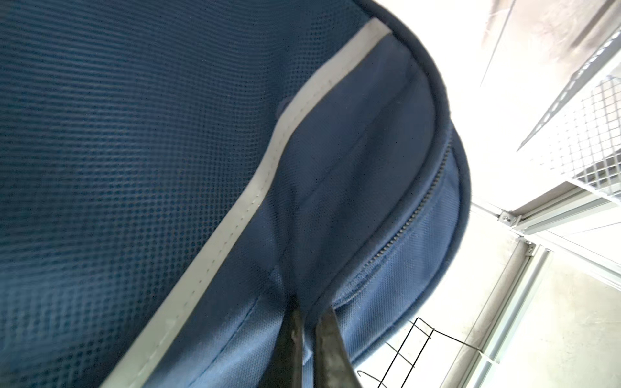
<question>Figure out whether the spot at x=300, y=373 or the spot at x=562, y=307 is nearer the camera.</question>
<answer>The spot at x=300, y=373</answer>
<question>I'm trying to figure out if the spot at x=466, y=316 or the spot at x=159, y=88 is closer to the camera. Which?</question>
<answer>The spot at x=159, y=88</answer>
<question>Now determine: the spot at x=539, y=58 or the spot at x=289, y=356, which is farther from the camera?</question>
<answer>The spot at x=539, y=58</answer>
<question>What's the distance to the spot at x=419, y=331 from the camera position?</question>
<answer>55.6 cm</answer>
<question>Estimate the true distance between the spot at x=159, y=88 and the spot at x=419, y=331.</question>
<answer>69.7 cm</answer>
